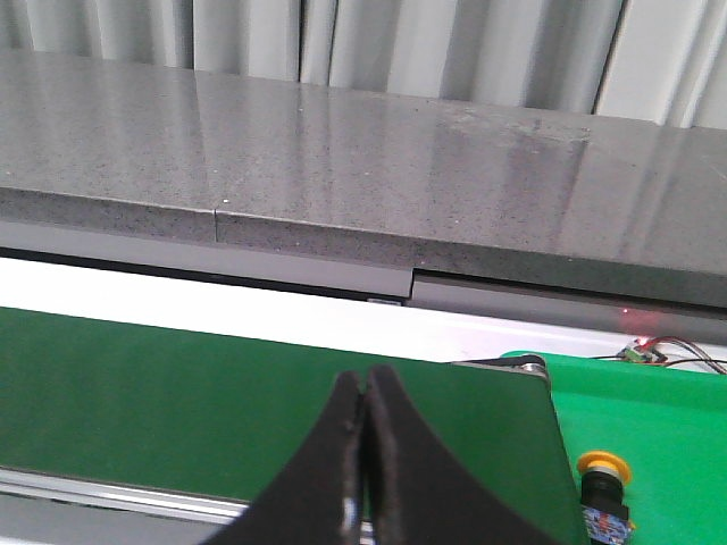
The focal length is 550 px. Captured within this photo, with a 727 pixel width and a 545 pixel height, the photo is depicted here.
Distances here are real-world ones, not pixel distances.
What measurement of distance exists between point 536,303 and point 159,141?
536 mm

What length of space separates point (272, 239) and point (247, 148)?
0.733 feet

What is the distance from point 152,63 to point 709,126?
112.1cm

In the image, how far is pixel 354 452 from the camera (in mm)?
82

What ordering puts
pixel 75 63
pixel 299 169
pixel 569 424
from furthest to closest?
pixel 75 63, pixel 299 169, pixel 569 424

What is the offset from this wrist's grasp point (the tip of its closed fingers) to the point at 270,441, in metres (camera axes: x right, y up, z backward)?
(-0.064, -0.087, -0.250)

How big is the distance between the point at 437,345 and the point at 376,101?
0.616 metres

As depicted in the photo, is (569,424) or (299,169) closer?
(569,424)

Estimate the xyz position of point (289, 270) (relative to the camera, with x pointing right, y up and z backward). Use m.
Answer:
(-0.088, -0.011, -0.622)

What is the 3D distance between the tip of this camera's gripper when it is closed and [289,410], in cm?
28.9

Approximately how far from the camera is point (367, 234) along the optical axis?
1.899 ft

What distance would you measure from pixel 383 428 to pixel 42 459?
0.338m

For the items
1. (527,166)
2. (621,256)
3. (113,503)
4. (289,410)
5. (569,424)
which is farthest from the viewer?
(527,166)

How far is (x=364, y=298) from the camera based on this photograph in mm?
631

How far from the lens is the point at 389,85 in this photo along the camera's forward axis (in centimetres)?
108.8

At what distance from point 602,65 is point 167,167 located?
78.2 centimetres

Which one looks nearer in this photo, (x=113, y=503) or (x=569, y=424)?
(x=113, y=503)

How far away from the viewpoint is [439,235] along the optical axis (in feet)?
1.903

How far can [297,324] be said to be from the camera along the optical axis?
58.2 centimetres

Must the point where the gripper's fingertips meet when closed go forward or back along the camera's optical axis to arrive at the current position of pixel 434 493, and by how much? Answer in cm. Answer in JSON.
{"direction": "back", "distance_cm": 4.7}

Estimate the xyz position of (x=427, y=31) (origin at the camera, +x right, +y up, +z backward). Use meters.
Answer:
(0.109, 0.419, -1.020)

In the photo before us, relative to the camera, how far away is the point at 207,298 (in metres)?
0.613

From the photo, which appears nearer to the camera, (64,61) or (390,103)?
(390,103)

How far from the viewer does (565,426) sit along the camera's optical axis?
484 mm

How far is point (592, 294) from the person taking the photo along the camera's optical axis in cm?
59.8

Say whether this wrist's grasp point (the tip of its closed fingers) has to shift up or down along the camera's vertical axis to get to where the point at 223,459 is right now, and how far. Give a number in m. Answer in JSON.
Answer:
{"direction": "down", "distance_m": 0.093}

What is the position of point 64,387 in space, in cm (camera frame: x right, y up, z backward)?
(-21.3, -8.9, -39.4)
